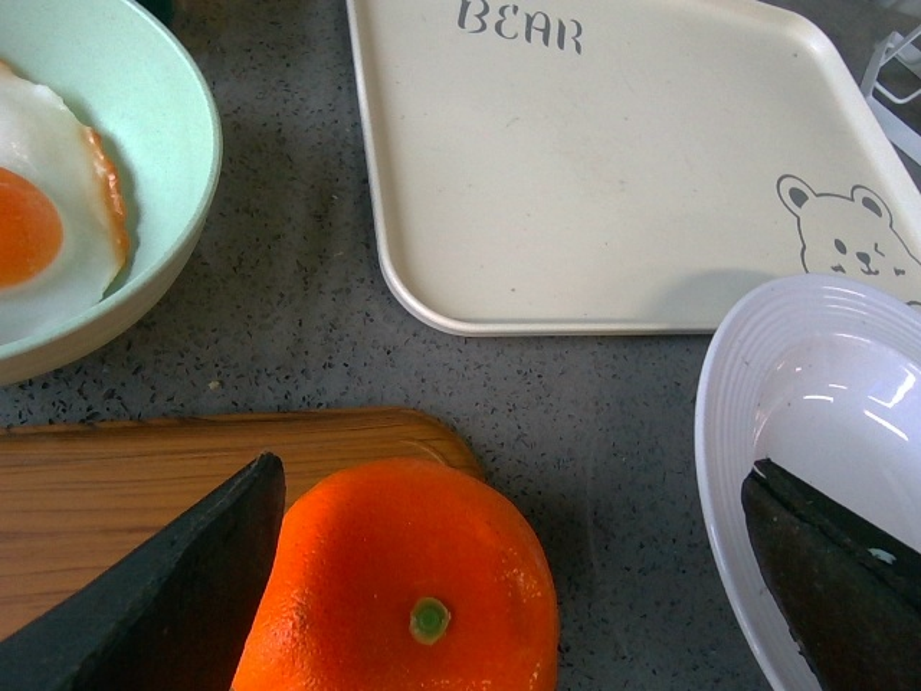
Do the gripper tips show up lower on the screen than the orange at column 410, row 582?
No.
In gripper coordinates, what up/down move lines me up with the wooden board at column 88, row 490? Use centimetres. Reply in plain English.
It's 3.4 centimeters down.
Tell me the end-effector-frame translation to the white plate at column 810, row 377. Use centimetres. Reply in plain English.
The gripper should go 15.0 centimeters right, 6.8 centimeters down and 13.9 centimeters forward.
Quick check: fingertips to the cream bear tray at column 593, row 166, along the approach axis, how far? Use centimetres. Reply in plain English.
Something like 21.6 centimeters.
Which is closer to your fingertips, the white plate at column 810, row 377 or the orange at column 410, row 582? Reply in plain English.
Go with the orange.
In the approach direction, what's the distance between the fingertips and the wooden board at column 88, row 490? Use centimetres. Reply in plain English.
It's 3.2 centimeters.
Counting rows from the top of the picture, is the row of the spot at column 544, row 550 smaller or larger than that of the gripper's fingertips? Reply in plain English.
The row number is larger for the spot at column 544, row 550.
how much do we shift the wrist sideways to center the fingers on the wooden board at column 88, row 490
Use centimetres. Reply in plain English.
It comes to 10.4 centimeters left.
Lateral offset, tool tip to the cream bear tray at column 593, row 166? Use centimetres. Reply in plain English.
Around 5.8 centimeters right.
